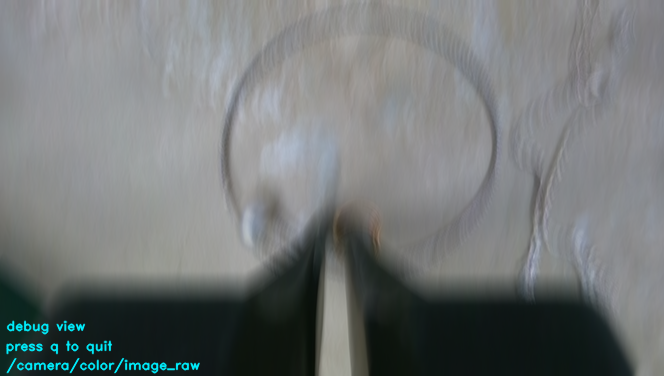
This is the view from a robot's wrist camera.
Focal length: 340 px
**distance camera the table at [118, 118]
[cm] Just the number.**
13.9

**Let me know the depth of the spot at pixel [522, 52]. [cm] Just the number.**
12.5

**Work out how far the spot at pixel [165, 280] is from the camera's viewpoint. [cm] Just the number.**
16.6

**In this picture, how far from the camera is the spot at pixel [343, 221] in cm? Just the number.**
15.1

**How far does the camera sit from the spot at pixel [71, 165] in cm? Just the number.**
14.7

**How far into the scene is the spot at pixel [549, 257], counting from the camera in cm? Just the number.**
15.3

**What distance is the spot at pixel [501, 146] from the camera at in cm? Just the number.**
13.7

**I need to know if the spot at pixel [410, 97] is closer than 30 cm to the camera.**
yes

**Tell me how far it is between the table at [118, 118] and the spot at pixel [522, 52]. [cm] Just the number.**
16.1

